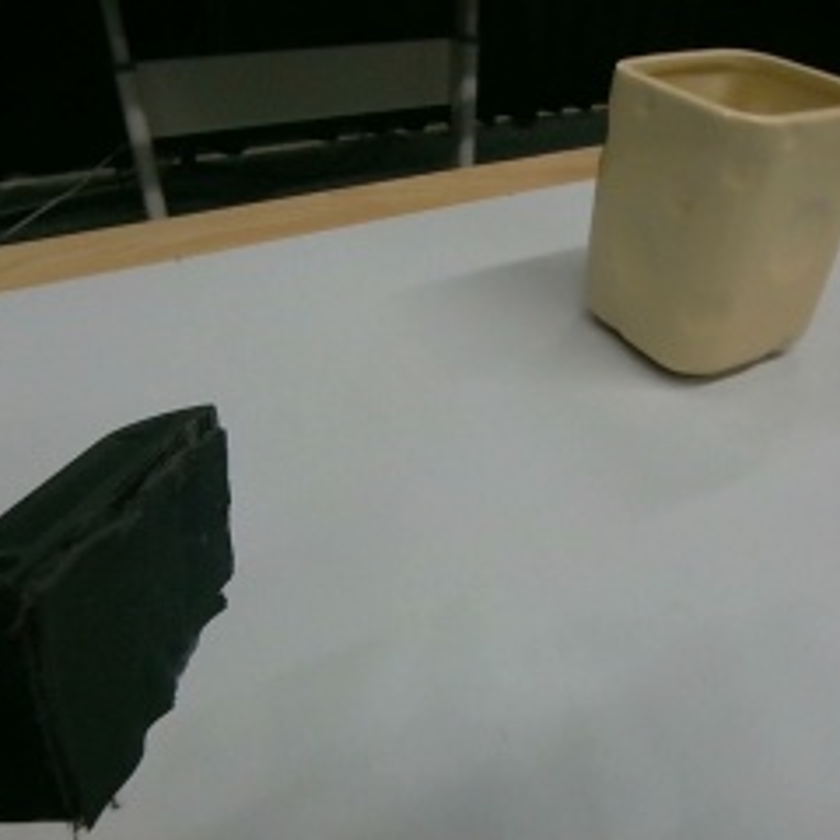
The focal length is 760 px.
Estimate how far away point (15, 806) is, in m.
0.064
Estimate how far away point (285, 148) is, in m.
2.184
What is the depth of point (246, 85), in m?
1.616
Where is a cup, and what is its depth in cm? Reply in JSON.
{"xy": [726, 204], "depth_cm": 26.8}
